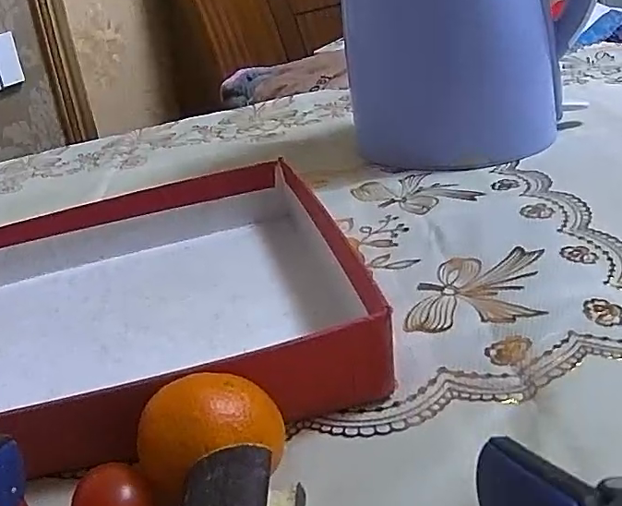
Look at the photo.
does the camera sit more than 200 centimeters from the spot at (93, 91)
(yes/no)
No
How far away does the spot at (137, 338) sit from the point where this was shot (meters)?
0.299 meters
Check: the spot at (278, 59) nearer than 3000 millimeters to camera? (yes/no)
Yes
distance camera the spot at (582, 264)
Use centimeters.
29.8 centimeters
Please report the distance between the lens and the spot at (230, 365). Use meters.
0.216 meters
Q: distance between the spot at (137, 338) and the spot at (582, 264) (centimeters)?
20.5 centimeters
